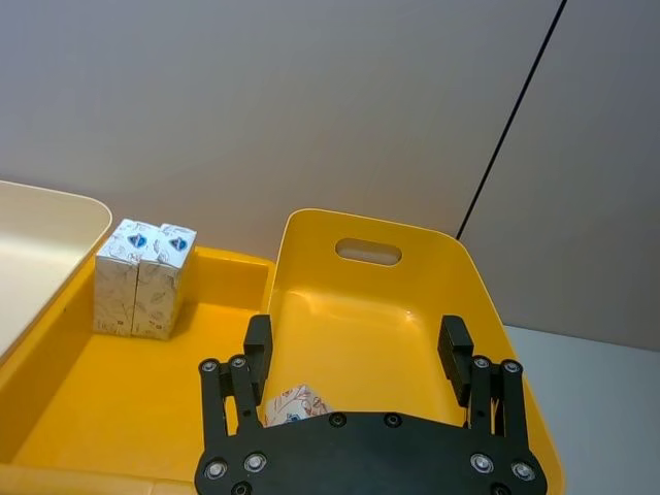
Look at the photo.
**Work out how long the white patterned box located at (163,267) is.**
I make the white patterned box located at (163,267) about 0.112 meters.

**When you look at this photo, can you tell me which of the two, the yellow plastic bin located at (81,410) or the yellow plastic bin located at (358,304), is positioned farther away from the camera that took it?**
That's the yellow plastic bin located at (358,304).

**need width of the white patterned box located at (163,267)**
Close to 0.037 meters.

